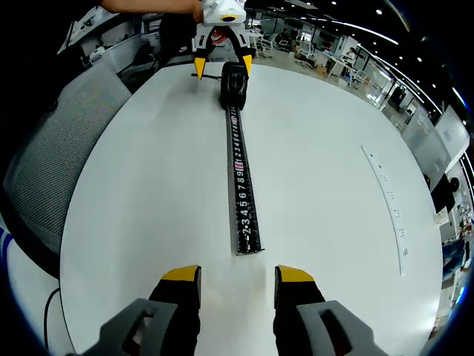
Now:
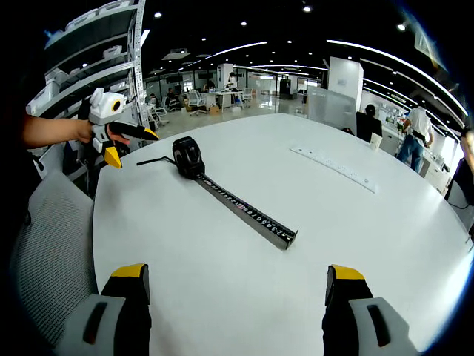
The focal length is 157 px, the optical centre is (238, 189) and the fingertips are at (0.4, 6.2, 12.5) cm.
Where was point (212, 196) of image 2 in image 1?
[225, 137]
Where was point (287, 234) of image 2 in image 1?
[250, 242]
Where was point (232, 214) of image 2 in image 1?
[225, 170]
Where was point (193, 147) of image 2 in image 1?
[236, 75]
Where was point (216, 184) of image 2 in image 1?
[241, 126]
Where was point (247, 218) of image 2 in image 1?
[231, 185]
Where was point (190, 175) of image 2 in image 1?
[223, 103]
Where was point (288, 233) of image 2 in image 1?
[253, 241]
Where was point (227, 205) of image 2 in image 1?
[228, 156]
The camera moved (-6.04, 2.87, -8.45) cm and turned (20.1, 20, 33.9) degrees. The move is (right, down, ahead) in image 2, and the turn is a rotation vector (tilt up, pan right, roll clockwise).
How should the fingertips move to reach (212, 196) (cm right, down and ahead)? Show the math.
Same point in image 1: (225, 137)
Lens distortion: small
With the camera's turn undone = (225, 137) rotated by (-20.1, -20, -33.9) degrees = (157, 223)
Shift in x = 157 - 212 = -55 px
Pixels from centre = 157 - 238 = -81 px
Depth = (focal length * move right - pixels from centre * move ahead) / shift = (157 * (-6.04) - (-81) * (-8.45)) / (-55) = (-948.28 - 684.45) / (-55) = -1632.73 / (-55) = 29.7 cm
Right of the camera = (x - centre x) * depth / focal length = (212 - 238) * 29.7 / 157 = -4.9 cm
Down from the camera = (y - centre y) * depth / focal length = (196 - 189) * 29.7 / 157 = 1.3 cm
From the fingertips = (right, down, depth) - fingertips = (-4.9, 1.3, 29.7) - (0.4, 6.2, 12.5) = (-5.3, -4.9, 17.2) cm
Between the fingers? no
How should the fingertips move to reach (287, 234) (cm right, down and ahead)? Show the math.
Same point in image 1: (250, 242)
Lens distortion: small
With the camera's turn undone = (250, 242) rotated by (-20.1, -20, -33.9) degrees = (246, 309)
Shift in y = 309 - 234 = 75 px
Pixels from centre = 309 - 189 = 120 px
Depth = (focal length * move down - pixels from centre * move ahead) / shift = (157 * 2.87 - 120 * (-8.45)) / 75 = (450.59 - (-1014)) / 75 = 1464.59 / 75 = 19.5 cm
Right of the camera ≈ 6.5 cm
Down from the camera ≈ 6.0 cm
From the fingertips = (right, down, depth) - fingertips = (6.5, 6.0, 19.5) - (0.4, 6.2, 12.5) = (6.1, -0.2, 7.0) cm
Between the fingers? no
